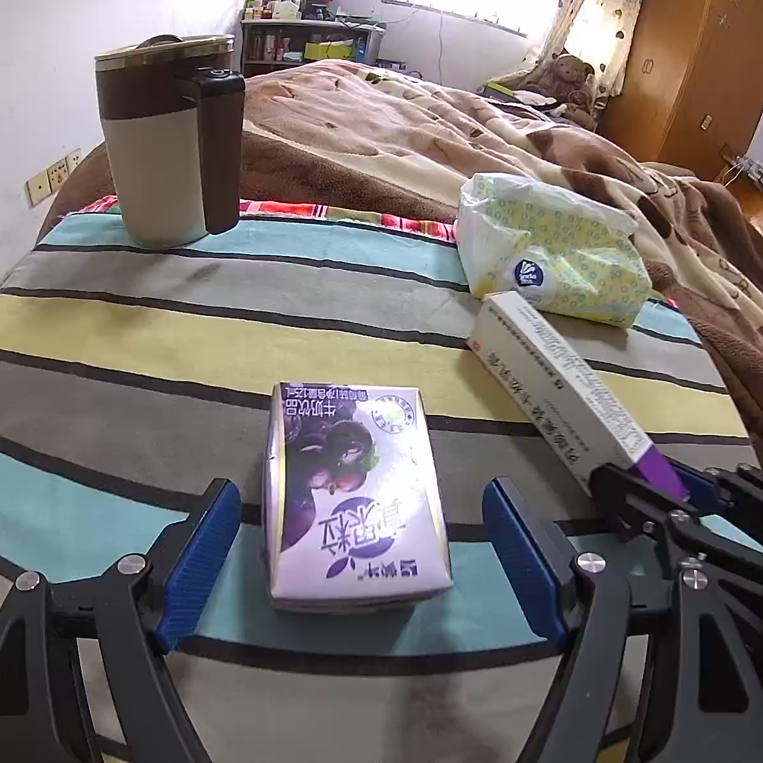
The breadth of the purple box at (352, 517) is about 5 cm.
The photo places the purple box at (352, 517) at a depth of 10 cm.
